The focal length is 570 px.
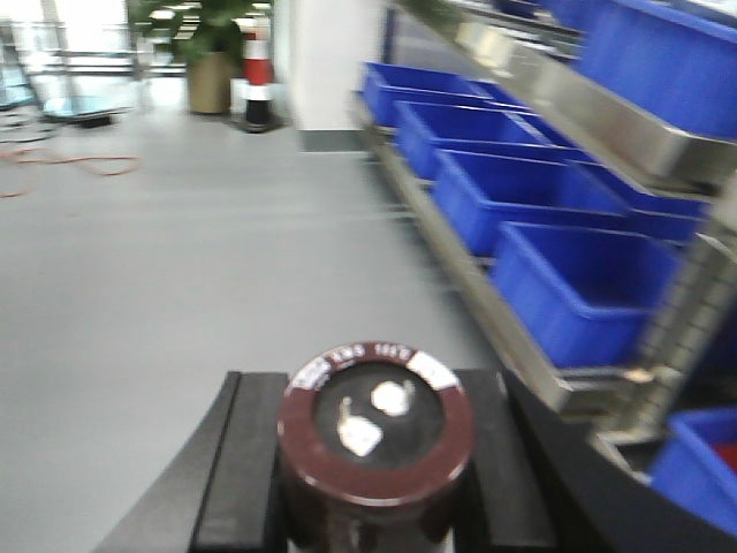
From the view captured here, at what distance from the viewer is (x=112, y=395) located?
56.51 inches

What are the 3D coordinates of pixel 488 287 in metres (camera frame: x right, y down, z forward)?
(0.297, 0.072, 1.392)

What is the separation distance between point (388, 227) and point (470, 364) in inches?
29.49

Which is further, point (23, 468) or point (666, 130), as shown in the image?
point (23, 468)

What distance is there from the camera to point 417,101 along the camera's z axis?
2175mm

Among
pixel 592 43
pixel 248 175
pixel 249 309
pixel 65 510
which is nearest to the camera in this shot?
pixel 592 43

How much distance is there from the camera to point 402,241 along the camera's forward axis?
7.040ft

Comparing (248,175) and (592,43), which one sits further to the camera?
(248,175)

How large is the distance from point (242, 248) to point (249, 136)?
3.212 feet

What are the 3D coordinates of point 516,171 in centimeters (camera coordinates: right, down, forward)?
(46.2, -26.9, 176.7)

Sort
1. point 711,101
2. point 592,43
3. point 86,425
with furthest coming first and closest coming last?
point 86,425 > point 592,43 > point 711,101

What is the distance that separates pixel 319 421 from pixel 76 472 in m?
1.385

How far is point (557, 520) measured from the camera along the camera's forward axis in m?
0.087

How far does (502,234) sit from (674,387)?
57.8 centimetres

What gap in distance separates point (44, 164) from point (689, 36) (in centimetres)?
238.0

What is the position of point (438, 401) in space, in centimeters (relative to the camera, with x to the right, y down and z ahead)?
(1.3, 2.6, 10.4)

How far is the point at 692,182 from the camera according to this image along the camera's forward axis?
2.954ft

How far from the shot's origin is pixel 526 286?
4.180ft

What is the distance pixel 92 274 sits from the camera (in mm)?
1823

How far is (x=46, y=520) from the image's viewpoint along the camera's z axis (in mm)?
1161

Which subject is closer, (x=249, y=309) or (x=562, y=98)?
(x=562, y=98)

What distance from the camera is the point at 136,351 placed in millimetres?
1564

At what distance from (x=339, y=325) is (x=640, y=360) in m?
0.882
